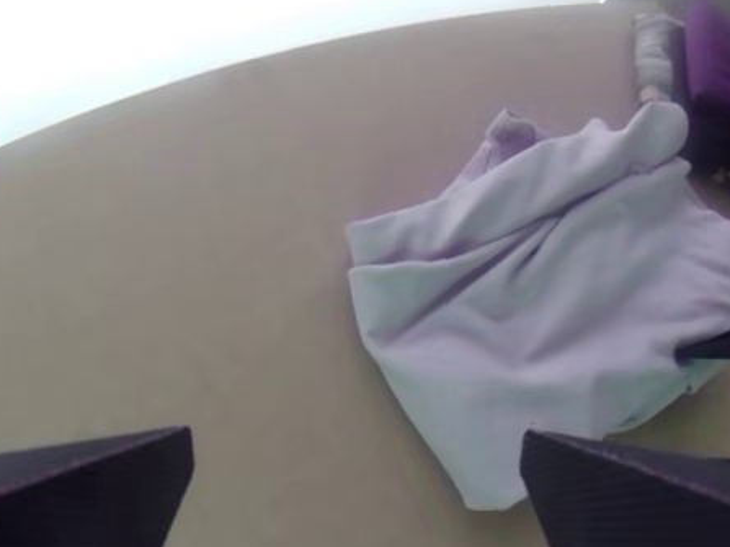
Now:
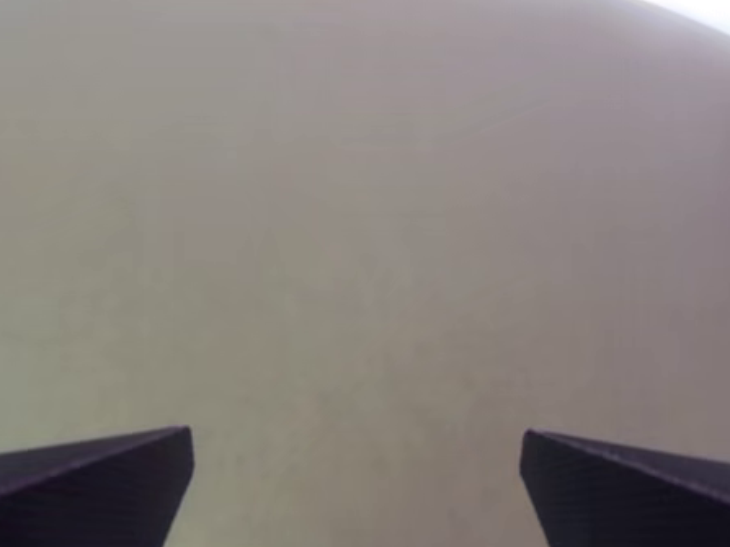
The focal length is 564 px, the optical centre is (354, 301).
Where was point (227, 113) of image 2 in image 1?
out of view
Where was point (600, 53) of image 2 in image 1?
[424, 153]
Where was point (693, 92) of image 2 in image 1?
[562, 133]
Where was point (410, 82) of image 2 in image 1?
[168, 391]
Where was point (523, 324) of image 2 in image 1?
out of view
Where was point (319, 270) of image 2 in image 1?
out of view
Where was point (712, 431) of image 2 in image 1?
out of view
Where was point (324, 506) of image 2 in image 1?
out of view
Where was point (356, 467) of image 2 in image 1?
out of view
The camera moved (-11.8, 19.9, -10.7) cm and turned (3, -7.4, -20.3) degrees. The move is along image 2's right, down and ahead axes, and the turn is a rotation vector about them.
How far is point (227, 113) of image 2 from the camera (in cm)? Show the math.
In image 1: out of view, so can't triangulate
Depth by eye ≈ 35.4 cm
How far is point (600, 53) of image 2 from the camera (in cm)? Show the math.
In image 1: (424, 153)
Lens distortion: too large to triangulate
Depth by eye ≈ 49.2 cm
